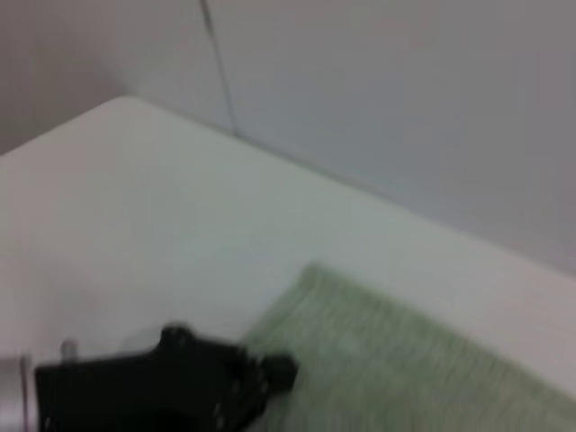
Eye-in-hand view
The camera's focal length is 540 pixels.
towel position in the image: x=405, y=369
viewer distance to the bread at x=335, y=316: No bread visible
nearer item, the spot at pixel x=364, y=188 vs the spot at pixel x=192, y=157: The spot at pixel x=364, y=188
